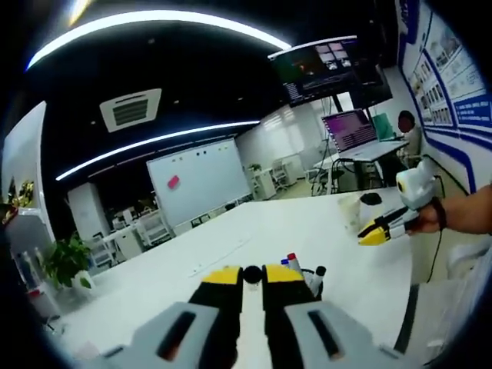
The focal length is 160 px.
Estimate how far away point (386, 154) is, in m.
0.508
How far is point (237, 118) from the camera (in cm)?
508.1
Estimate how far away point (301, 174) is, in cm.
507.4
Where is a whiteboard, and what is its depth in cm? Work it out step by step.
Position in the image: (209, 172)
Edge pixels: (189, 149), (209, 211)
Size in pixels = sqrt((209 - 189)**2 + (211 - 149)**2) = 65 px
Real size ~ 58.4 cm
Distance from the camera = focal length * real size / size in pixels = 160 * 58.4 / 65 = 143.8 cm
